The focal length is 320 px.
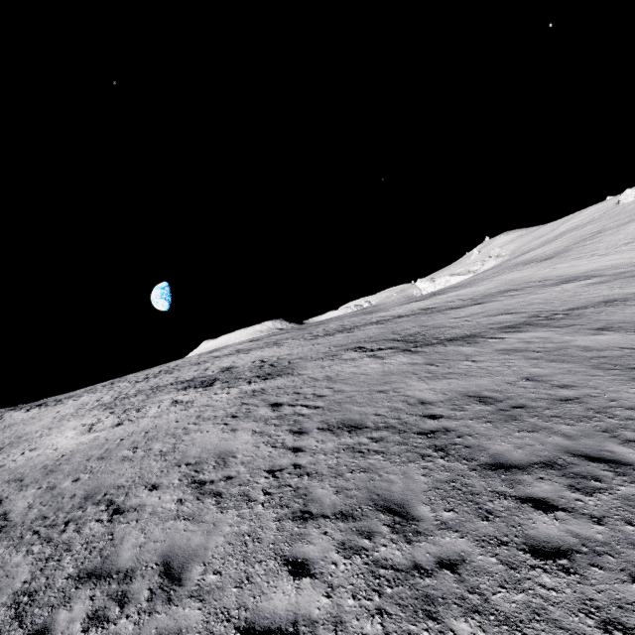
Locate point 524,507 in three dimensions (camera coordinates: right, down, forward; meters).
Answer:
(3.47, 3.19, 5.33)

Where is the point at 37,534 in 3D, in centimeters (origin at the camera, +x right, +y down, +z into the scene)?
(-708, 547, 802)

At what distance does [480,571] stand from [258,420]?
9.40 metres

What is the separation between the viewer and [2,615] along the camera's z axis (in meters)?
5.55

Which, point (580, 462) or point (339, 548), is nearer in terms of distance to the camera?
point (339, 548)

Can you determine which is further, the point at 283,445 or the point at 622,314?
the point at 622,314

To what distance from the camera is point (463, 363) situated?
13977 mm

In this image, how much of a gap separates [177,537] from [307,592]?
11.1ft

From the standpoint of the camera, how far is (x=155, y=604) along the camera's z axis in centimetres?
502

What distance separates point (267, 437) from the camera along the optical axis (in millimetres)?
10656

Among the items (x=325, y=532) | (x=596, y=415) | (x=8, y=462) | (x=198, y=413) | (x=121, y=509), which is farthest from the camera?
(x=8, y=462)

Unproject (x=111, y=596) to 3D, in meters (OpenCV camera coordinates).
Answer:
(-3.49, 4.73, 5.38)

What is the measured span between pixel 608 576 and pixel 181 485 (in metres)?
8.87

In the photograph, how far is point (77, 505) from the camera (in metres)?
9.09

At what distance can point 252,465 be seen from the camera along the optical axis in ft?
29.1

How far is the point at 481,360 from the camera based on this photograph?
13859mm

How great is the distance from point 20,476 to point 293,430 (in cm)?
1272

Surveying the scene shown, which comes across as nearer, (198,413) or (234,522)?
(234,522)

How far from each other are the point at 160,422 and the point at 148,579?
1197 cm

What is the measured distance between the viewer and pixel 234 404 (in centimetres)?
1583

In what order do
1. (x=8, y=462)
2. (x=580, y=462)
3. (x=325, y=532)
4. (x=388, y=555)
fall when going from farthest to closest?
1. (x=8, y=462)
2. (x=580, y=462)
3. (x=325, y=532)
4. (x=388, y=555)

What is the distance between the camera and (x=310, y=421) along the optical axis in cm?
1117

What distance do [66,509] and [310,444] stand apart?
280 inches
